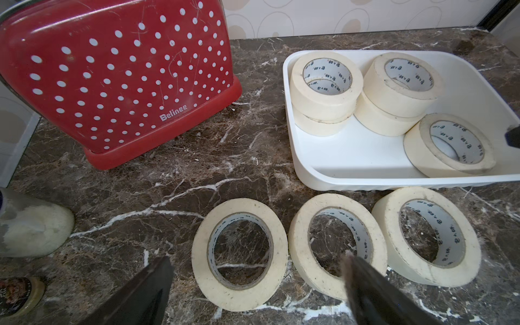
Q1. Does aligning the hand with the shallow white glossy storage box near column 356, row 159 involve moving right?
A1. yes

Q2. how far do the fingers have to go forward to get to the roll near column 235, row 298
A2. Still 5.2 cm.

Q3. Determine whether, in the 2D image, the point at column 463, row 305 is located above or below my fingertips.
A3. The point at column 463, row 305 appears below the fingertips in the 2D image.

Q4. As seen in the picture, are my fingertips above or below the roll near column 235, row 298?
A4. The fingertips appear above the roll near column 235, row 298 in the picture.

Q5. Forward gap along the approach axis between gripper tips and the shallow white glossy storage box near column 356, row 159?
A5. Still 22.5 cm.

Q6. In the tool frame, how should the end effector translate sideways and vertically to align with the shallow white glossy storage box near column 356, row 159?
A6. It's 17.3 cm to the right and 5.2 cm down.

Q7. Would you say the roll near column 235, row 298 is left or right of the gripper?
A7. From what I can see, left.

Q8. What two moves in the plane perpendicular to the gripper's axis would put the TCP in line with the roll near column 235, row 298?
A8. The in-plane displacement from the gripper axis to the roll near column 235, row 298 amounts to 2.4 cm to the left and 12.4 cm down.

